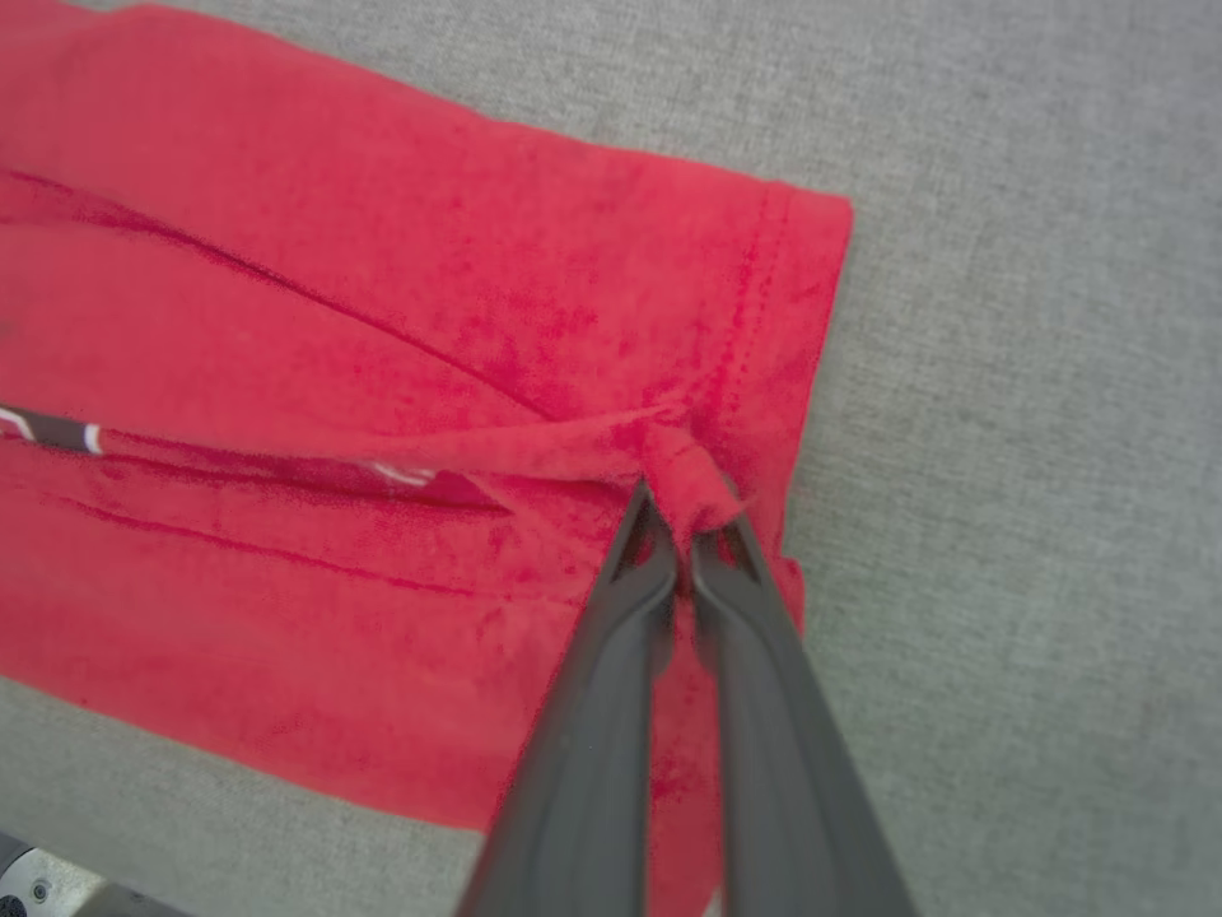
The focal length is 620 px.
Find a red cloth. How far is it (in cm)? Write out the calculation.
Location: (359, 316)
Edges: (207, 748), (397, 84)
Apparent span = sqrt((397 - 207)^2 + (748 - 84)^2) = 691 px
True span: about 14.5 cm
Depth = focal length * true span / apparent span = 620 * 14.5 / 691 = 13.0 cm
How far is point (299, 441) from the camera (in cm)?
11.9
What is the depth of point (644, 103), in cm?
13.3
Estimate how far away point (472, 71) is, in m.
0.134
